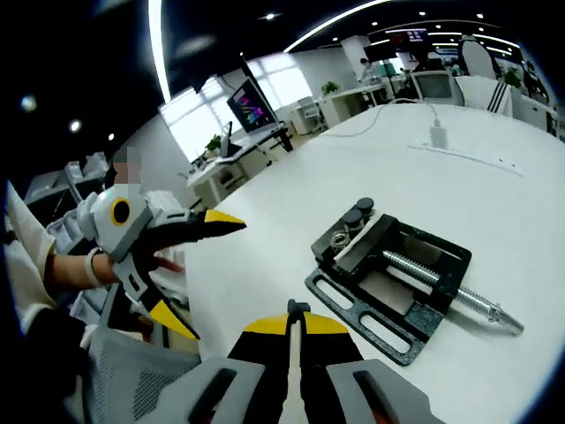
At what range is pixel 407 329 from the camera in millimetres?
116

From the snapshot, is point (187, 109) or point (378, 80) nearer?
point (378, 80)

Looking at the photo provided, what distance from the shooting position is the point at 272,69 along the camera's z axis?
10.956 ft

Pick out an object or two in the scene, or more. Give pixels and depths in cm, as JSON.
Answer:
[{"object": "small dark rubber stopper", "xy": [297, 308], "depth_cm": 12.2}]

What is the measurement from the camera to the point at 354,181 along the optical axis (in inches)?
13.43

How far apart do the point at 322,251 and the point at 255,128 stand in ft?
2.71

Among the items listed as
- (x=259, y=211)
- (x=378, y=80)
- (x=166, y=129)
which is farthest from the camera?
(x=166, y=129)

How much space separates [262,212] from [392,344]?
1.155 feet

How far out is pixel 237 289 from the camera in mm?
262

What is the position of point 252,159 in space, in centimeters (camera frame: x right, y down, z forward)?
(-66.9, -108.6, 293.0)

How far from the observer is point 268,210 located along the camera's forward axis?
402mm

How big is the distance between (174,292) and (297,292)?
0.68 m

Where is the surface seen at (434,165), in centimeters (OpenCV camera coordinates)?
(26.8, -11.2, 26.5)

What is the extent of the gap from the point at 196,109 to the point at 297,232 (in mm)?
4453

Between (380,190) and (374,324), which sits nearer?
(374,324)

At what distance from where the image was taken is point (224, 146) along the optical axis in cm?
74.6

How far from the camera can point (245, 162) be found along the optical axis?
2926 millimetres

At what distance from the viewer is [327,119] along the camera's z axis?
3432mm
